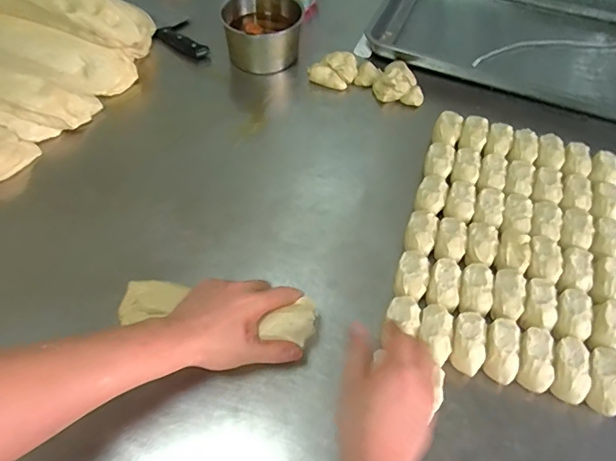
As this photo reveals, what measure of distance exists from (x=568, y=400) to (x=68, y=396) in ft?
1.731

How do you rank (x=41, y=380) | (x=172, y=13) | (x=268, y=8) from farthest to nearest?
(x=172, y=13), (x=268, y=8), (x=41, y=380)

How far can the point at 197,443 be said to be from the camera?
0.501 meters

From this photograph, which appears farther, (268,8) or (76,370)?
(268,8)

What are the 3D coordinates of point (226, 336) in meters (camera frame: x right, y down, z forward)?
(-0.085, 0.111, 0.473)

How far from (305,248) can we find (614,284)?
0.413 m

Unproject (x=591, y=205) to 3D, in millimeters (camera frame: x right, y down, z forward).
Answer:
(415, -36, 665)

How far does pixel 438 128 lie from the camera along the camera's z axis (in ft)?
2.506

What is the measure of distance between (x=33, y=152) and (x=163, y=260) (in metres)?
0.343

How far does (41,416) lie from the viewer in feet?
1.211

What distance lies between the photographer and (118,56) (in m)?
0.888

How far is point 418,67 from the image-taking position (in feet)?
2.943

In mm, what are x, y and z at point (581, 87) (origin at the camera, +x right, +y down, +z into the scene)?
(530, -277, 877)

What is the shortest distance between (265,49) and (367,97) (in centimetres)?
21.4

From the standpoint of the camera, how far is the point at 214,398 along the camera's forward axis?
0.524m

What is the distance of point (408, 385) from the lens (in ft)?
1.305

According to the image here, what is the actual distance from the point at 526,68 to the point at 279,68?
496mm

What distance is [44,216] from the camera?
690mm

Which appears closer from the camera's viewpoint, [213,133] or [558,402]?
[558,402]

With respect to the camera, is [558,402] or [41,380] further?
[558,402]

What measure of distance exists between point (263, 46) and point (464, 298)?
591 millimetres

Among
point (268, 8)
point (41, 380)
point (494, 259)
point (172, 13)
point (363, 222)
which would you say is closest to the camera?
point (41, 380)

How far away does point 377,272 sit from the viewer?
617 mm
